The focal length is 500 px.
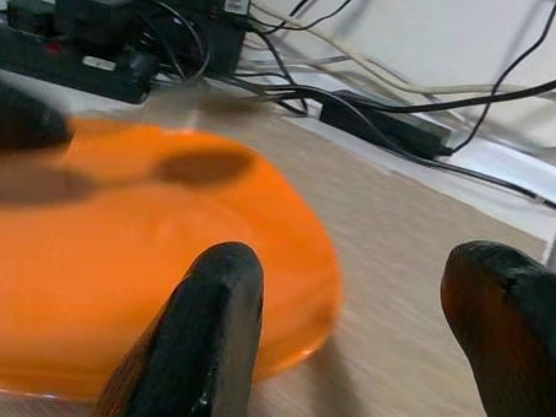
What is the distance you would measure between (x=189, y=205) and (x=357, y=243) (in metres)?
0.102

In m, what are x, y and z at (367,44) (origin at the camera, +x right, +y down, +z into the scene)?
(0.102, -0.184, 0.551)

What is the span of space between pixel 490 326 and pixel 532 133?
0.465 meters

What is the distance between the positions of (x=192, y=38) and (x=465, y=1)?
275 mm

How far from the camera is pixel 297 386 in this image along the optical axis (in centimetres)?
17.7

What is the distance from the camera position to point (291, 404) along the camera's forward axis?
0.556ft

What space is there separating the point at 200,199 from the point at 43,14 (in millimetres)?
243

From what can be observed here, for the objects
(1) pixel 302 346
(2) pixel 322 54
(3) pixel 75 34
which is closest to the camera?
(1) pixel 302 346

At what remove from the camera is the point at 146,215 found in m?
0.276

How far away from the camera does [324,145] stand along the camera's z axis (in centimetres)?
44.8

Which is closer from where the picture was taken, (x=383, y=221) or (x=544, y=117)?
(x=383, y=221)

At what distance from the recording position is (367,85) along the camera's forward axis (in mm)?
545

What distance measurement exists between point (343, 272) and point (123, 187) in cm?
13.7

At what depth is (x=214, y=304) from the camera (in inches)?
2.79

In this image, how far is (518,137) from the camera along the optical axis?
48.6cm

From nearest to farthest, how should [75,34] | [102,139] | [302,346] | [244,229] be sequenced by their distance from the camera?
[302,346], [244,229], [102,139], [75,34]

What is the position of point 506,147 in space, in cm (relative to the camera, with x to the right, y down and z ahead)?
(23.6, -6.3, 49.0)

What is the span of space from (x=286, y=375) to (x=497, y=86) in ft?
1.278

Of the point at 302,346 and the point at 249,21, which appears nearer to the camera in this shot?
the point at 302,346

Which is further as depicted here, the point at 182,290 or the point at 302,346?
the point at 302,346

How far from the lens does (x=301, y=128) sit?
0.475 m

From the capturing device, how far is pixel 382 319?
227 mm

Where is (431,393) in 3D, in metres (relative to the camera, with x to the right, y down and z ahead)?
(0.061, 0.074, 0.190)
